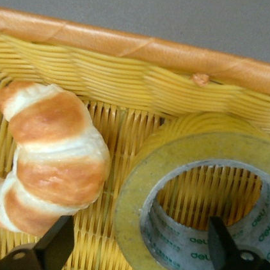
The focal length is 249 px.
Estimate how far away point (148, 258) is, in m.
0.139
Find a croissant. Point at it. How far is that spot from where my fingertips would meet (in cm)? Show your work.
Where the fingertips would meet: pixel (140, 232), depth ≈ 16.4 cm
Croissant: pixel (52, 156), depth ≈ 13.6 cm
Ahead = object depth - fingertip depth = 13.6 - 16.4 = -2.8 cm
Right of the fingertips ≈ -4.7 cm
Down from the fingertips ≈ -5.3 cm
Distance = sqrt(ahead^2 + right^2 + down^2) = sqrt((-2.8)^2 + (-4.7)^2 + (-5.3)^2) = 7.6 cm
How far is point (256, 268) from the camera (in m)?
0.100
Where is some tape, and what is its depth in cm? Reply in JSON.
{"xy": [225, 147], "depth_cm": 12.1}
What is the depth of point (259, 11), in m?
0.173
